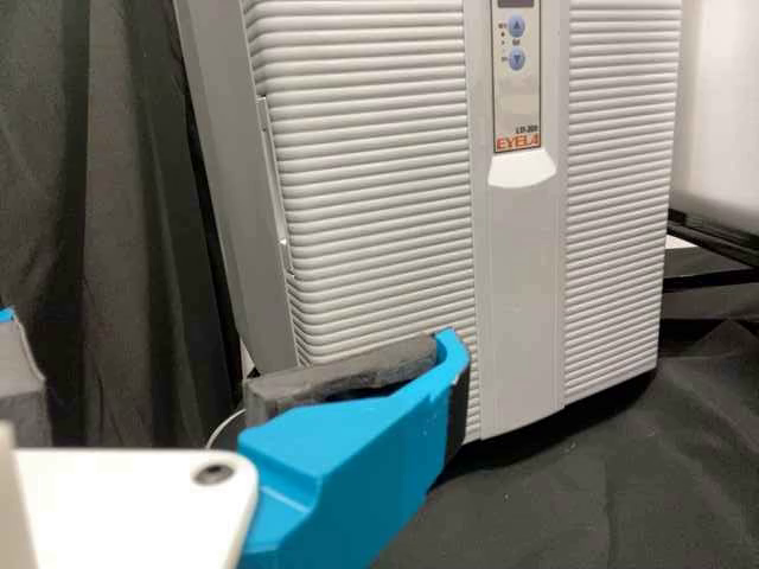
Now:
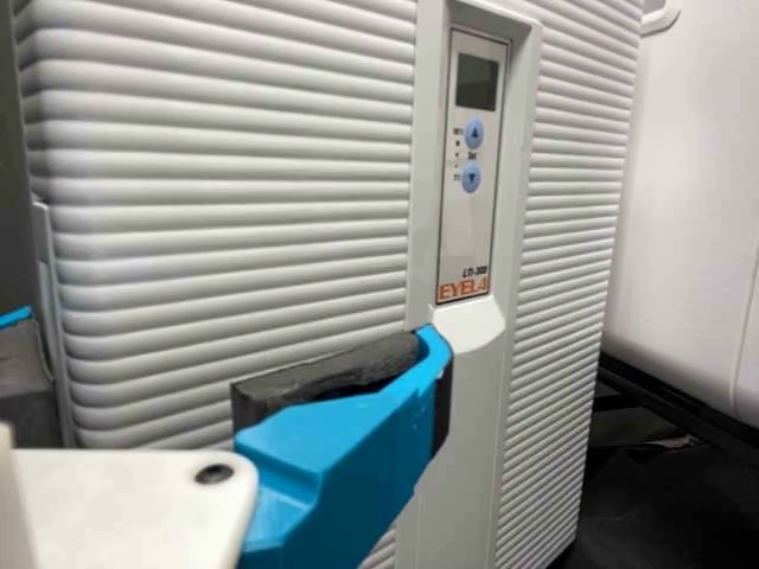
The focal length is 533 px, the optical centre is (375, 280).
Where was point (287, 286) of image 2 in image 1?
[385, 137]
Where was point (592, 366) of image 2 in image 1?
[658, 215]
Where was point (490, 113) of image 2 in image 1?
[529, 9]
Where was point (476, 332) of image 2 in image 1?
[529, 174]
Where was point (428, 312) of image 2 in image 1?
[488, 163]
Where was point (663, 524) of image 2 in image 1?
[750, 364]
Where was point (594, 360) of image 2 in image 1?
[661, 211]
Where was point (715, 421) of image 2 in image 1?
out of view
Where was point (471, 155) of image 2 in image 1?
[515, 42]
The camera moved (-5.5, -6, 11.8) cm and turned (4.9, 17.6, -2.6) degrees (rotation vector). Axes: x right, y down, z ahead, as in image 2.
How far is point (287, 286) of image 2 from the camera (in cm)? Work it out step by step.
Same point in image 1: (385, 137)
Lens distortion: small
Without the rotation = (385, 137) rotated by (-4.9, -17.6, 2.6) degrees = (224, 177)
Shift in y = 177 - 286 = -109 px
Pixels from centre = 177 - 280 = -103 px
Depth = (focal length * move down - pixels from centre * move ahead) / shift = (533 * (-6) - (-103) * 11.8) / (-109) = (-3198 - (-1215.4)) / (-109) = -1982.6 / (-109) = 18.2 cm
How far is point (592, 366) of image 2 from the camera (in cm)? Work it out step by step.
Same point in image 1: (658, 215)
Lens distortion: small
Without the rotation = (658, 215) rotated by (-4.9, -17.6, 2.6) degrees = (473, 274)
Shift in x = 473 - 592 = -119 px
Pixels from centre = 473 - 375 = 98 px
Depth = (focal length * move right - pixels from centre * move ahead) / shift = (533 * (-5.5) - 98 * 11.8) / (-119) = (-2931.5 - 1156.4) / (-119) = -4087.9 / (-119) = 34.4 cm
